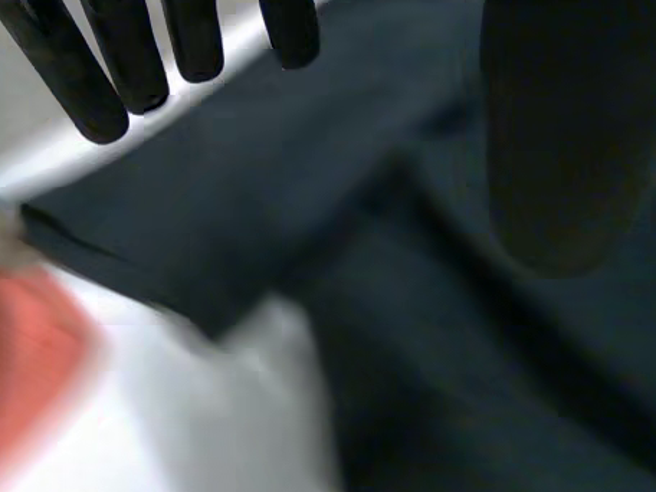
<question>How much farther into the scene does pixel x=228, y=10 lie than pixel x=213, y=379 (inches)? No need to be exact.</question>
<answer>17 in.</answer>
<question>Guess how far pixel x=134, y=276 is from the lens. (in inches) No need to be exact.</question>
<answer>Roughly 13 in from the viewpoint.</answer>
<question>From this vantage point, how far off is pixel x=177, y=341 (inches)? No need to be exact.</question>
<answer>Around 11 in.</answer>
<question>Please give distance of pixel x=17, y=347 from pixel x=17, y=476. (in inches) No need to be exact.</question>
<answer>They're about 3 in apart.</answer>
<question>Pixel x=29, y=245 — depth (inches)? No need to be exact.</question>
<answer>Its depth is about 15 in.</answer>
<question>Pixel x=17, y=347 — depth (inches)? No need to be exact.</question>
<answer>About 11 in.</answer>
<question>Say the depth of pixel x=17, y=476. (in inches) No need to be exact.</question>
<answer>Looks like 10 in.</answer>
